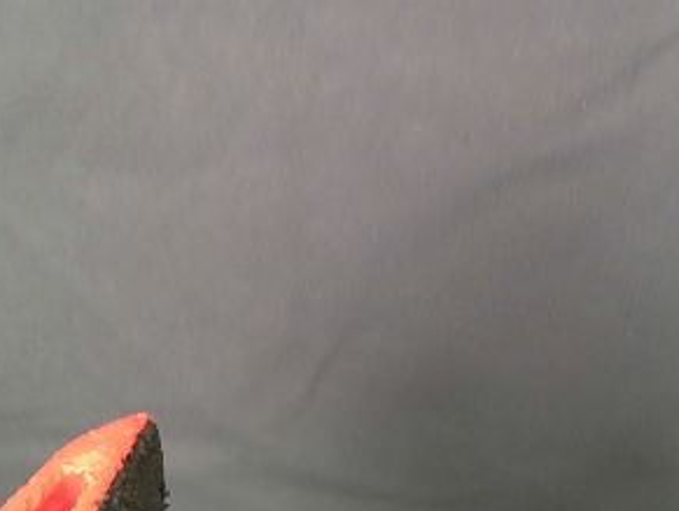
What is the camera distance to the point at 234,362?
0.24m

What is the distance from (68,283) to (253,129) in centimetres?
6.5

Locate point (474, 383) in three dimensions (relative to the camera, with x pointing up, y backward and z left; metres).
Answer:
(-0.034, -0.235, -0.036)

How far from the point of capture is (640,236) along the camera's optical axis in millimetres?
222

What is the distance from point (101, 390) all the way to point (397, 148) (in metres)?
0.10

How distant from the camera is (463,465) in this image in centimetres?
24.1

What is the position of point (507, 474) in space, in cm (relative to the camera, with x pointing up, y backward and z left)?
(-5.9, -24.0, -4.5)

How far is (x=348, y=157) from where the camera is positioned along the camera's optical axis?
0.23 meters

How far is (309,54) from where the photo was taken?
0.22 metres

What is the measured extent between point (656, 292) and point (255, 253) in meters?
0.10

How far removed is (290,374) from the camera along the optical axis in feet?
0.79

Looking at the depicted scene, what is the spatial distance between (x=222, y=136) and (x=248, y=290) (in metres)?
0.04

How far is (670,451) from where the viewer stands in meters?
0.23

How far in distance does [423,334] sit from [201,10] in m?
0.10

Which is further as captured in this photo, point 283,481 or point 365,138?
point 283,481

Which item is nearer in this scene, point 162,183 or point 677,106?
point 677,106

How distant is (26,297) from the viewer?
9.63 inches

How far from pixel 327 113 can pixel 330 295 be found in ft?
0.15

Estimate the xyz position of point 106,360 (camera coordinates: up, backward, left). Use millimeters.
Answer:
(-28, -246, 62)

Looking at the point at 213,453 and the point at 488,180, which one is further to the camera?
the point at 213,453

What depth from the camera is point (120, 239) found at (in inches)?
9.37
